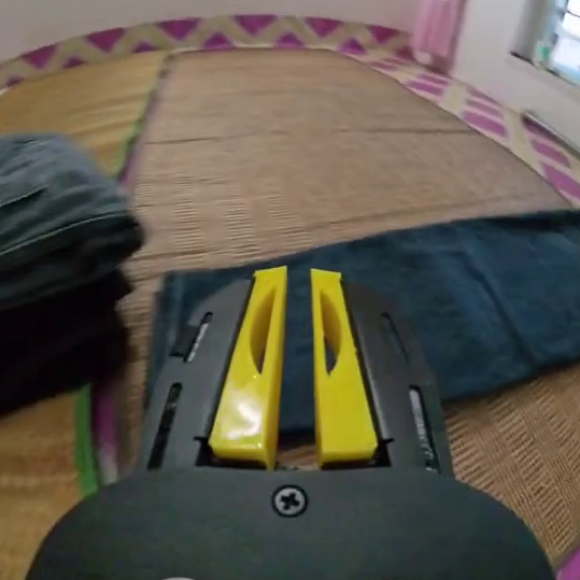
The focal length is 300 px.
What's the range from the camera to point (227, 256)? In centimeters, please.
Maybe 39.5 cm.
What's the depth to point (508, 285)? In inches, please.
15.1 in, roughly.
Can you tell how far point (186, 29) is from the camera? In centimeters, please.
Its depth is about 129.1 cm.
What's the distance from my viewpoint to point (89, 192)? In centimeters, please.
Point (89, 192) sits about 25.8 cm away.
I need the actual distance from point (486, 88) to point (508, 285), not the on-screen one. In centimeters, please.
~169.7 cm
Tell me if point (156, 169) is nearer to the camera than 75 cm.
yes
